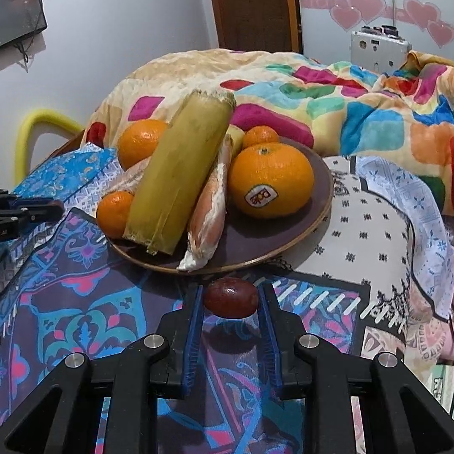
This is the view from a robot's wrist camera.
dist the brown plate at [290, 240] to the wrapped pink wedge at [210, 211]? A rough figure will do. Tell me briefly.

I'd say 2 in.

For this image, determine the depth of the yellow stalk. A rough figure will do. Tell me briefly.

Roughly 6 in from the viewpoint.

how far away is the wrapped pink wedge from the camera in this shot
A rough figure will do. Tell me briefly.

5 in, roughly.

Is the yellow stalk more than 2 in wide, edge to edge?

No.

